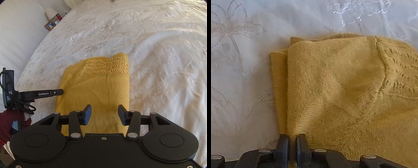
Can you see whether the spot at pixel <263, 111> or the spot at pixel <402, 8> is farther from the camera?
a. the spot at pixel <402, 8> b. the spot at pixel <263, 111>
a
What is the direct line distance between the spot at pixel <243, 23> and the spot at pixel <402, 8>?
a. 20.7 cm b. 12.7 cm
a
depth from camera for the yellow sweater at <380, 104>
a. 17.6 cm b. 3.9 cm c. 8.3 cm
a
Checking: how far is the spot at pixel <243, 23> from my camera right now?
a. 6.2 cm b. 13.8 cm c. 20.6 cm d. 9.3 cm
c
